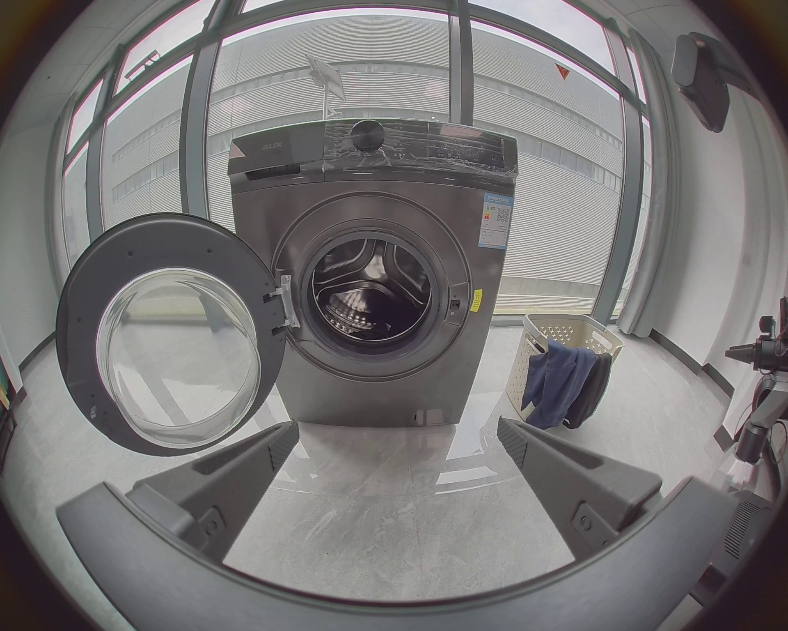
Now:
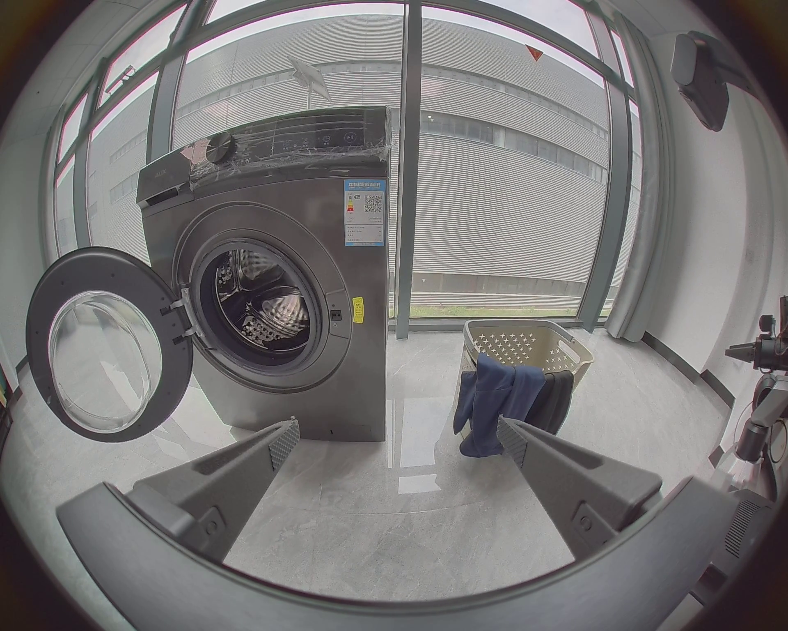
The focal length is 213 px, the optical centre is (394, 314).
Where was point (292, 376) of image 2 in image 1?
[394, 364]
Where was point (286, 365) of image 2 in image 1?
[387, 353]
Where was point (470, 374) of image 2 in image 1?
[539, 356]
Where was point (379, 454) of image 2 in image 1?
[455, 435]
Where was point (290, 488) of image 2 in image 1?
[380, 476]
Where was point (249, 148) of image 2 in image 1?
[402, 145]
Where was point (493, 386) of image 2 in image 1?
[562, 363]
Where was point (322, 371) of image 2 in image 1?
[426, 357]
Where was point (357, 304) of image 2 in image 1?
[477, 295]
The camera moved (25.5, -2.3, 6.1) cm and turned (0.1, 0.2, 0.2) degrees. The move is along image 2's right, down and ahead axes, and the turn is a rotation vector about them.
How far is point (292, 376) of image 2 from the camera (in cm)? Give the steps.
Same point in image 1: (394, 364)
Lens distortion: too large to triangulate
Estimated depth ≈ 49.2 cm
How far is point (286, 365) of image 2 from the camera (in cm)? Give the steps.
Same point in image 1: (387, 353)
Lens distortion: too large to triangulate
Estimated depth ≈ 47.4 cm
